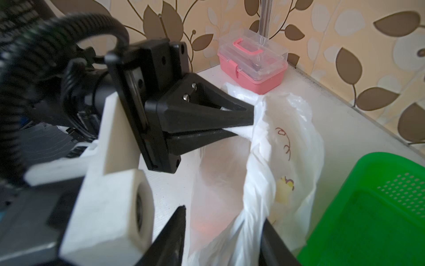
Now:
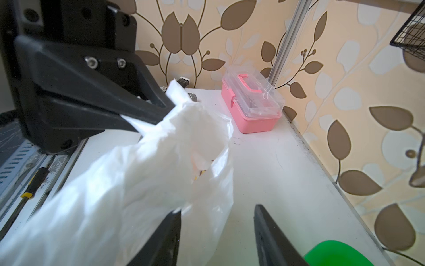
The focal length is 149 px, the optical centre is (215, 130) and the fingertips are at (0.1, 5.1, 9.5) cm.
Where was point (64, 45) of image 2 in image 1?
[171, 95]
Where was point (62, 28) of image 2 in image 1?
[157, 82]
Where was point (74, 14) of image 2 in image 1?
[159, 66]
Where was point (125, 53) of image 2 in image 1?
[190, 77]
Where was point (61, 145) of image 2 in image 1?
[176, 165]
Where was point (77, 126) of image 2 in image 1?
[192, 149]
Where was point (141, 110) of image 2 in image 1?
[238, 119]
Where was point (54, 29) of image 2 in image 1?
[150, 85]
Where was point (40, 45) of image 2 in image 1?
[165, 104]
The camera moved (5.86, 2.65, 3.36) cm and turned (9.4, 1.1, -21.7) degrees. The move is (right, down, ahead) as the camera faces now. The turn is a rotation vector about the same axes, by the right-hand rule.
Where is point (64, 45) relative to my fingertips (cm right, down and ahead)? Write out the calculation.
Same point in image 1: (171, 95)
Lens distortion: small
Without the rotation = (171, 95) rotated by (-9.4, -1.1, 21.7) degrees = (181, 106)
Disparity in x = 181 - 64 = 117 px
Pixels from centre = 181 - 215 = -34 px
Depth = (focal length * move right - pixels from centre * move ahead) / disparity = (149 * 5.86 - (-34) * 3.36) / 117 = (873.14 - (-114.24)) / 117 = 987.38 / 117 = 8.4 cm
Right of the camera: about -8.6 cm
Down from the camera: about -4.4 cm
From the fingertips = (right, down, depth) - fingertips = (-8.6, -4.4, 8.4) - (0.1, 5.1, 9.5) = (-8.7, -9.5, -1.1) cm
Between the fingers? no
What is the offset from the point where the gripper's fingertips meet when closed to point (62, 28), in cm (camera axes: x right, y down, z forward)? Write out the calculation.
Same point in image 1: (157, 82)
Lens distortion: small
Without the rotation = (157, 82) rotated by (-9.4, -1.1, 21.7) degrees = (173, 90)
Disparity in x = 173 - 62 = 111 px
Pixels from centre = 173 - 215 = -42 px
Depth = (focal length * move right - pixels from centre * move ahead) / disparity = (149 * 5.86 - (-42) * 3.36) / 111 = (873.14 - (-141.12)) / 111 = 1014.26 / 111 = 9.1 cm
Right of the camera: about -9.4 cm
Down from the camera: about -5.8 cm
From the fingertips = (right, down, depth) - fingertips = (-9.4, -5.8, 9.1) - (0.1, 5.1, 9.5) = (-9.5, -10.9, -0.4) cm
Between the fingers? no
